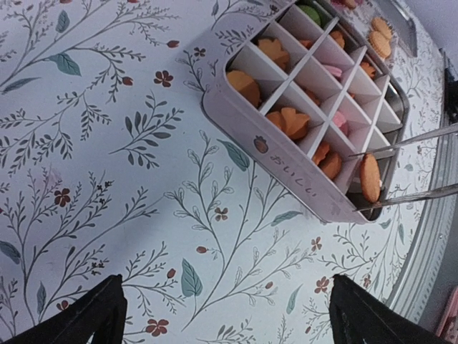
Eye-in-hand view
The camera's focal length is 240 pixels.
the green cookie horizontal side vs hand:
Right
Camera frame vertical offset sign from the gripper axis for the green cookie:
Up
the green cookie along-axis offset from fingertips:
21.5 cm
